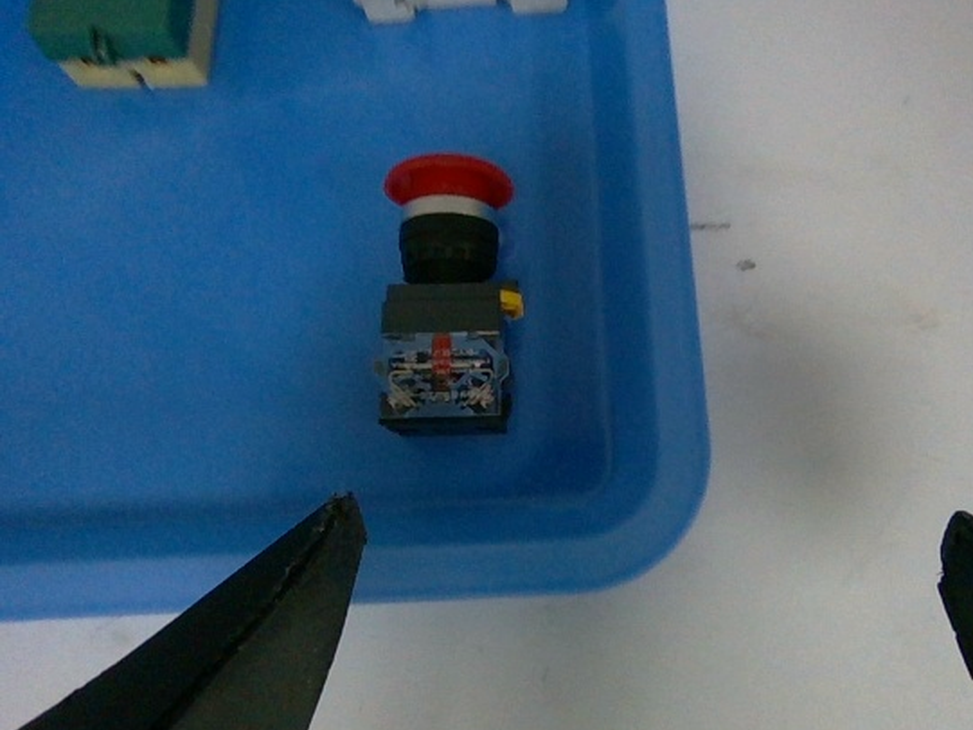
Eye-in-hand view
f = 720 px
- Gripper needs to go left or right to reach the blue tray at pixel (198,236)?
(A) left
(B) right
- (A) left
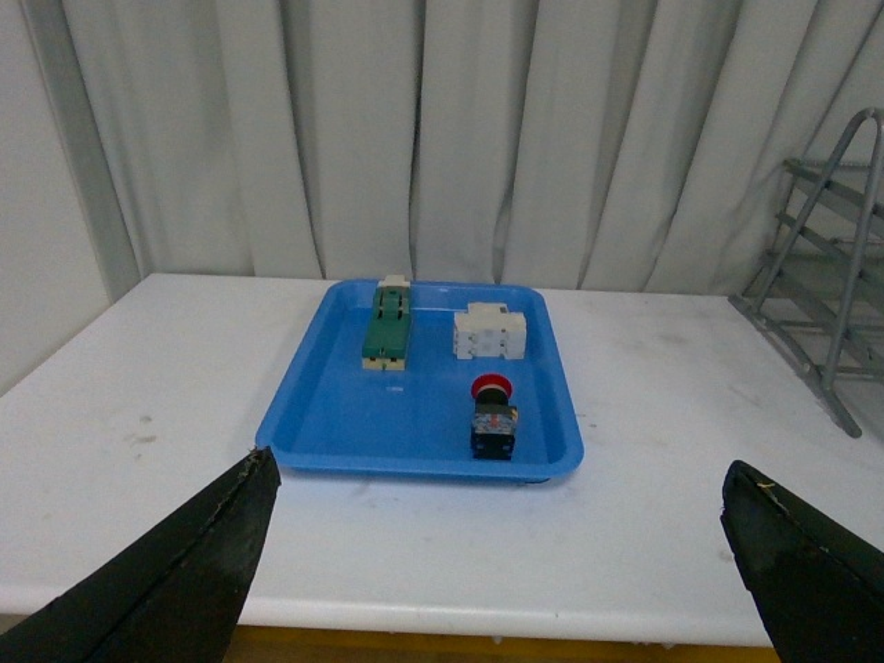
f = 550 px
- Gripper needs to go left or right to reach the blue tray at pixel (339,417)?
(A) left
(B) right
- (A) left
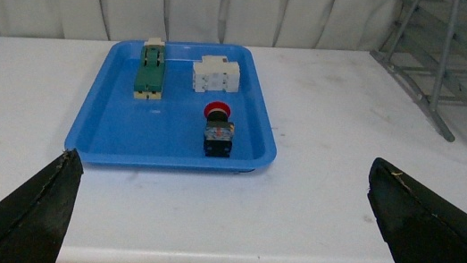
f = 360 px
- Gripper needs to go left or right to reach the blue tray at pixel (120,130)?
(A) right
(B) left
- (B) left
